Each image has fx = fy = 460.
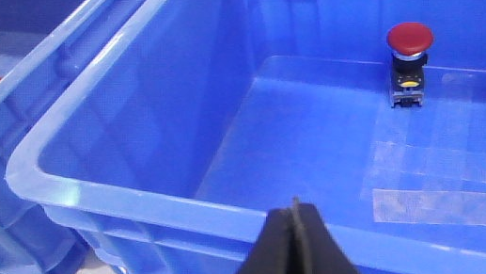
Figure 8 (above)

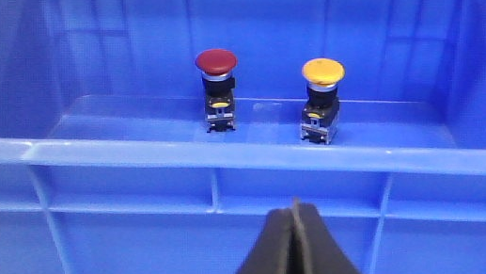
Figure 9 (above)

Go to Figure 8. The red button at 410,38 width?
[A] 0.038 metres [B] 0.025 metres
A
